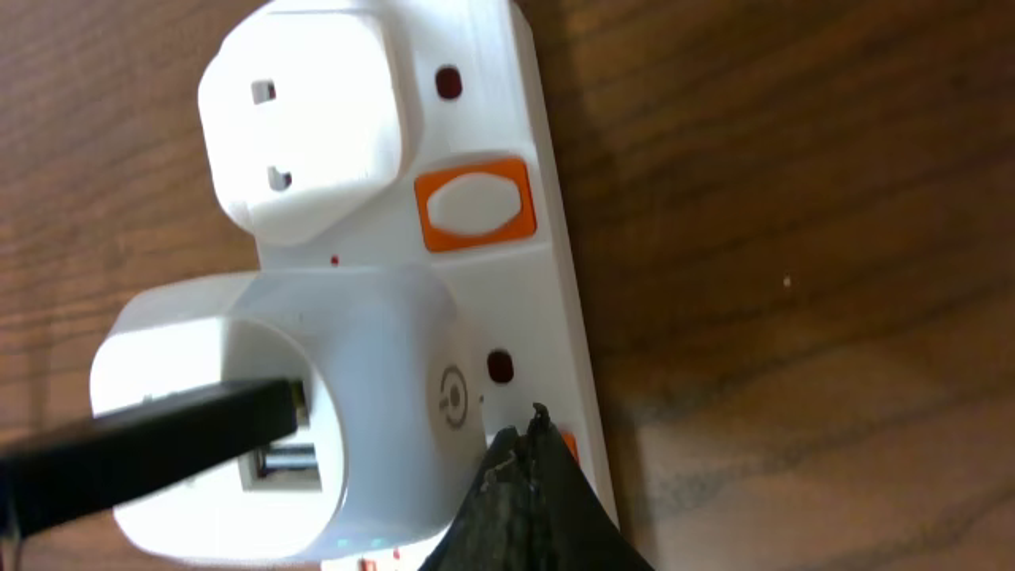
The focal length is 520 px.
Prompt: Say the white adapter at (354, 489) is blown leftward. Does it drift toward the edge or the middle of the image?
Response: the edge

Prompt: In normalised coordinates running from -1 at the left edge to +1 at the right edge, is the white adapter's horizontal coordinate negative or positive?
Response: negative

Prompt: If you crop this photo from the top edge downward, is the white adapter the last of the two to be cut away, compared with the orange-rimmed switch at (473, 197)?
Response: yes

